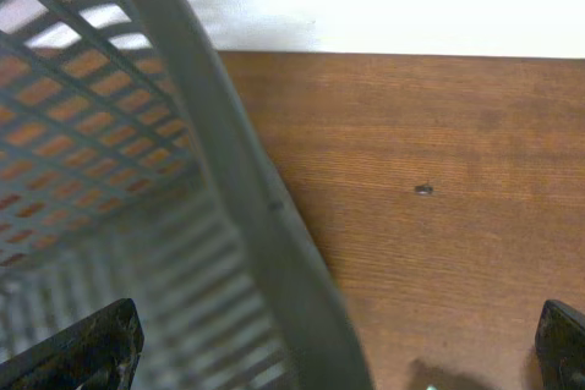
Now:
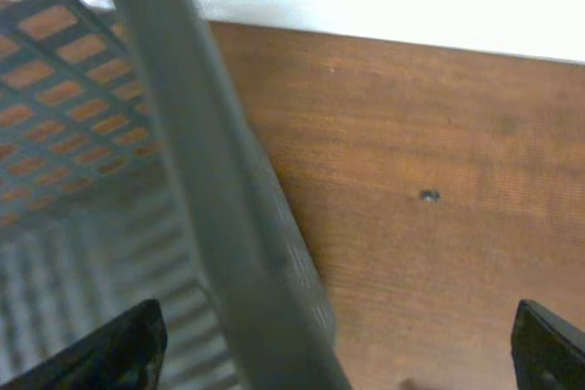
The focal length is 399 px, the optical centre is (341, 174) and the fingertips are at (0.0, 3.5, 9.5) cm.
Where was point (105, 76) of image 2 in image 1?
[131, 105]
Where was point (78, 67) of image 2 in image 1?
[109, 99]
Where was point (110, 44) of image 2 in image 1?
[136, 78]
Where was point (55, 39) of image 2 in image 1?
[90, 77]
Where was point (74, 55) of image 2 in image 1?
[105, 89]
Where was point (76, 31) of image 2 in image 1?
[107, 69]
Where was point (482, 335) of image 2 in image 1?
[482, 313]
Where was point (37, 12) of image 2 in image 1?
[76, 57]
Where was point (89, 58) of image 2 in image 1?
[118, 90]
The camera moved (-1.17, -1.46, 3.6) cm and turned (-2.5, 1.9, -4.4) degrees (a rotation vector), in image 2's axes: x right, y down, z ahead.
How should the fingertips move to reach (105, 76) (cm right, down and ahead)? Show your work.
Same point in image 1: (131, 105)
Lens distortion: small
Corrected for the turn = (131, 105) rotated by (2.5, -1.9, 4.4) degrees = (118, 69)
Shift in x = 118 - 105 = 13 px
Pixels from centre = 118 - 341 = -223 px
Depth = (focal length * move right - pixels from centre * move ahead) / shift = (399 * (-1.17) - (-223) * 3.6) / 13 = (-466.83 - (-802.8)) / 13 = 335.97 / 13 = 25.8 cm
Right of the camera ~ -15.4 cm
Down from the camera ~ -6.4 cm
Offset = (right, down, depth) - fingertips = (-15.4, -6.4, 25.8) - (0.0, 3.5, 9.5) = (-15.4, -9.9, 16.3) cm
Between the fingers? no
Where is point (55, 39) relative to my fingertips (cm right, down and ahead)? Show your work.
Same point in image 1: (90, 77)
Lens distortion: small
Corrected for the turn = (90, 77) rotated by (2.5, -1.9, 4.4) degrees = (77, 36)
Shift in x = 77 - 55 = 22 px
Pixels from centre = 77 - 341 = -264 px
Depth = (focal length * move right - pixels from centre * move ahead) / shift = (399 * (-1.17) - (-264) * 3.6) / 22 = (-466.83 - (-950.4)) / 22 = 483.57 / 22 = 22.0 cm
Right of the camera ~ -16.0 cm
Down from the camera ~ -7.6 cm
Offset = (right, down, depth) - fingertips = (-16.0, -7.6, 22.0) - (0.0, 3.5, 9.5) = (-16.0, -11.1, 12.5) cm
Between the fingers? no
